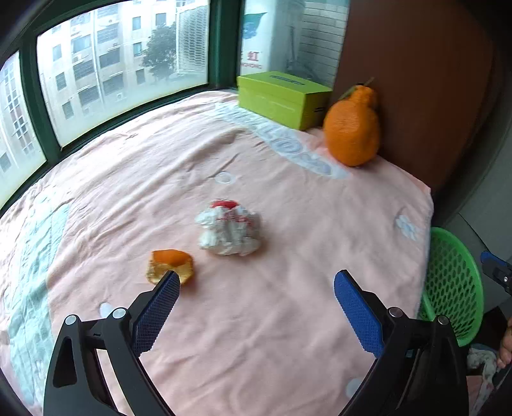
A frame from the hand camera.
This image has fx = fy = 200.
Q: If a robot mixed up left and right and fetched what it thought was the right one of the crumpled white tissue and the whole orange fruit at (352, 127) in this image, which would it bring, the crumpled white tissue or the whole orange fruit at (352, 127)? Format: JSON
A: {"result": "the crumpled white tissue"}
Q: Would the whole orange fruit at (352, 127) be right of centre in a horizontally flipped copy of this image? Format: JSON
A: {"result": "no"}
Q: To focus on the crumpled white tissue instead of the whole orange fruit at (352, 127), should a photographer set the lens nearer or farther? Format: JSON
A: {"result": "nearer"}
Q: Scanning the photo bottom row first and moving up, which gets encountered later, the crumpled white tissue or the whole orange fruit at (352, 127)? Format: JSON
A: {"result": "the whole orange fruit"}
